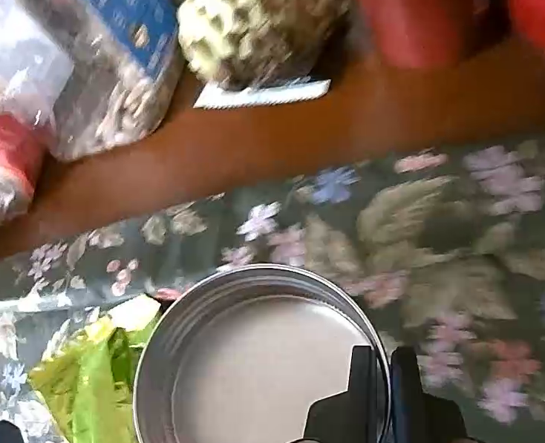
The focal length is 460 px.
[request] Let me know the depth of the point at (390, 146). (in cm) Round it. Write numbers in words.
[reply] eighteen centimetres
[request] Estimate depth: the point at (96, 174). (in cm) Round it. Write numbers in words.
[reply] twenty-five centimetres
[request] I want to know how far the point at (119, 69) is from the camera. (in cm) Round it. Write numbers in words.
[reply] twenty-two centimetres
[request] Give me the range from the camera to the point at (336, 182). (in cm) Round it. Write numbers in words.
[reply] sixteen centimetres
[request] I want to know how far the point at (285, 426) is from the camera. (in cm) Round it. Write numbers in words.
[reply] thirteen centimetres
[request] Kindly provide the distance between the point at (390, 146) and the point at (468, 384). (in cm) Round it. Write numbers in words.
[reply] ten centimetres
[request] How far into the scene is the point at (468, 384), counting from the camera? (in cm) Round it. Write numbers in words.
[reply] twelve centimetres
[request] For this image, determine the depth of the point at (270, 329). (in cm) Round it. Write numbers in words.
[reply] fourteen centimetres
